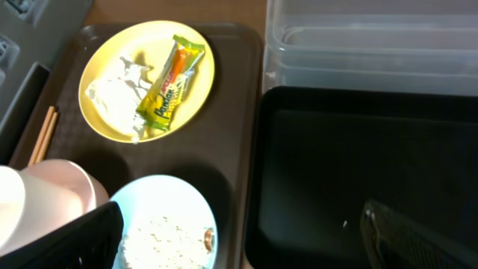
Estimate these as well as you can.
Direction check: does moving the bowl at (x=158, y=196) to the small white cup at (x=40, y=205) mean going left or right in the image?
left
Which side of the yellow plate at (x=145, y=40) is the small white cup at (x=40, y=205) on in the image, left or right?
left
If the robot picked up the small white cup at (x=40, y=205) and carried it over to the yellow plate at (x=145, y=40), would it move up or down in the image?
up
